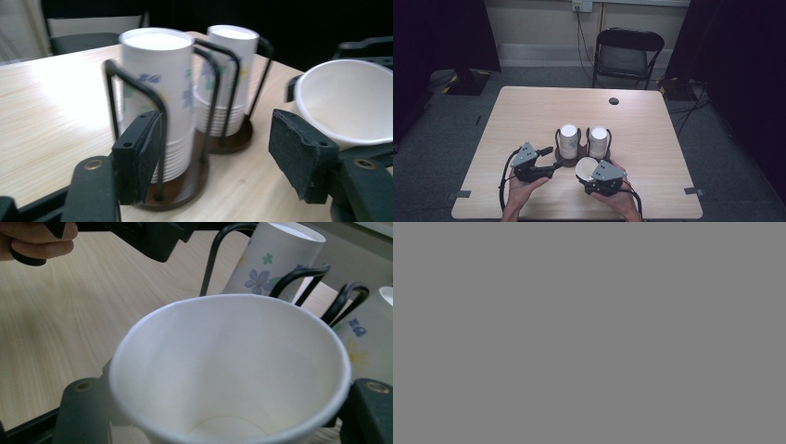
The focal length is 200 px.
Operator: what is the distance from camera to the spot at (376, 236) minus the distance to the spot at (205, 257)
Report lengths in m.
Robot: 0.696 m
Operator: Distance between the spot at (30, 267) and the spot at (284, 252) please
Report lengths in m.
Robot: 0.327 m
Operator: What is the distance between the camera and the spot at (284, 252)? Report lengths in m.
Robot: 0.149 m
